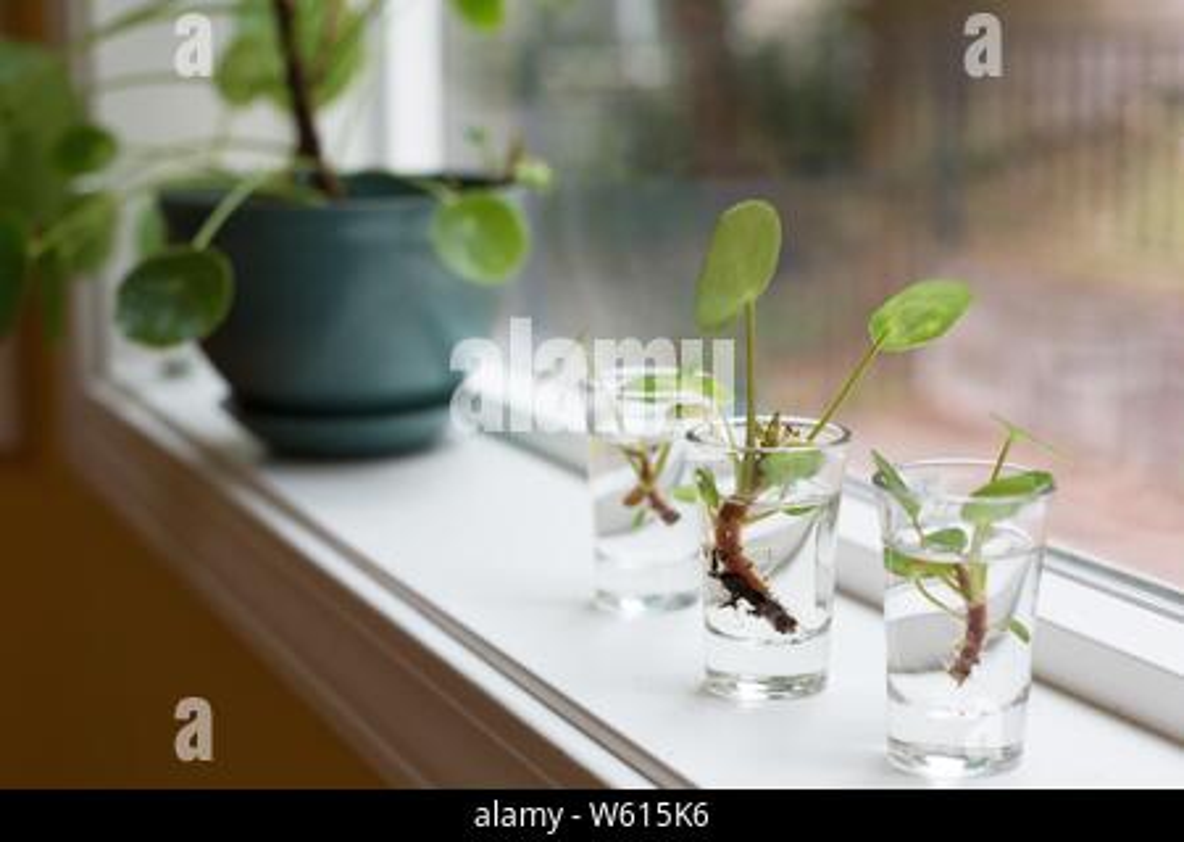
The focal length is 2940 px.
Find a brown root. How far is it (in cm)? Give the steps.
Pixel: (743, 569)
Edge pixels: (716, 514), (782, 632)
Size in pixels = √((782 − 716)² + (632 − 514)²) = 135 px
True size ≈ 3.0 cm
Distance from the camera = focal length × true size ÷ size in pixels = 2940 × 3.0 ÷ 135 = 65.3 cm
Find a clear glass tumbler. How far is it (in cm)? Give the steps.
Pixel: (959, 617)
Edge pixels: (956, 774), (961, 461)
Size in pixels = √((961 − 956)² + (774 − 461)²) = 313 px
True size ≈ 6.6 cm
Distance from the camera = focal length × true size ÷ size in pixels = 2940 × 6.6 ÷ 313 = 62.0 cm
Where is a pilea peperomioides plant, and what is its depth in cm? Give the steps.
Pixel: (785, 438)
Edge pixels: (738, 601), (774, 211)
Size in pixels = √((774 − 738)² + (601 − 211)²) = 392 px
True size ≈ 8.6 cm
Distance from the camera = focal length × true size ÷ size in pixels = 2940 × 8.6 ÷ 392 = 64.5 cm
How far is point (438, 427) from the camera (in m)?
0.909
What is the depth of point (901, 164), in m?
0.853
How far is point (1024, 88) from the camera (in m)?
0.783
